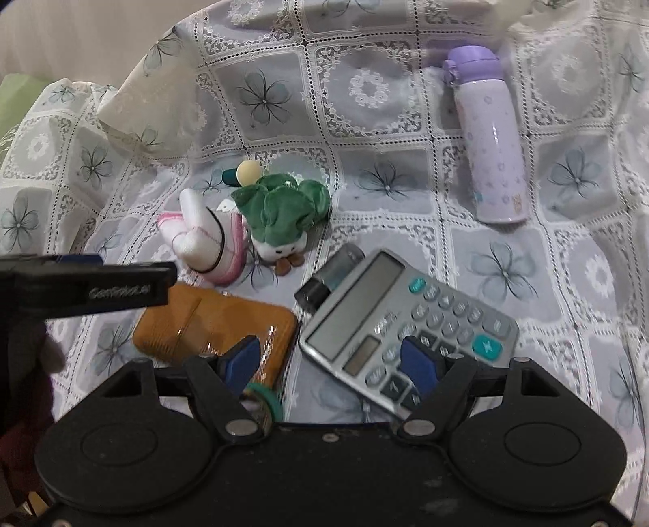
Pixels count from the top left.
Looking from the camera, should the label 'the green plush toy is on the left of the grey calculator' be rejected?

no

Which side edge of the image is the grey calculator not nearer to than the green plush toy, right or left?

left

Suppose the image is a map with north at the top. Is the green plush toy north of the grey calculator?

yes

